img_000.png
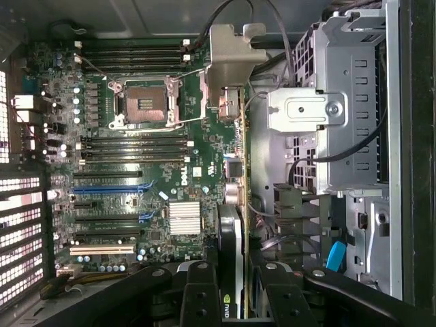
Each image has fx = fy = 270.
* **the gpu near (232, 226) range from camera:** 13.6 cm.
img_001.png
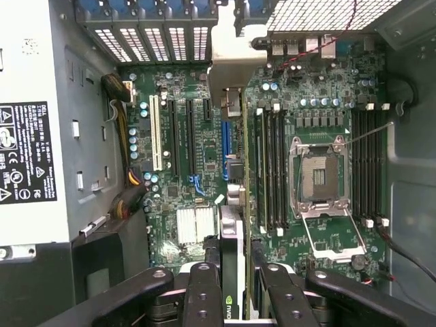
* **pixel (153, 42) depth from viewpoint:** 24.5 cm.
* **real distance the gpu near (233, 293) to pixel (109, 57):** 25.9 cm.
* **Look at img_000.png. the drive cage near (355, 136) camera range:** 29.7 cm.
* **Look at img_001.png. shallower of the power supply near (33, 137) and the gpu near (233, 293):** The gpu.
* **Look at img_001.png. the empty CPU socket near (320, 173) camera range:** 33.3 cm.
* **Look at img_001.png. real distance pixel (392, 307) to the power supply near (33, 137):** 20.1 cm.
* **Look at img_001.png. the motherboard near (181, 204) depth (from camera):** 32.4 cm.
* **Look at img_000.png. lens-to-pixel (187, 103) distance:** 36.9 cm.
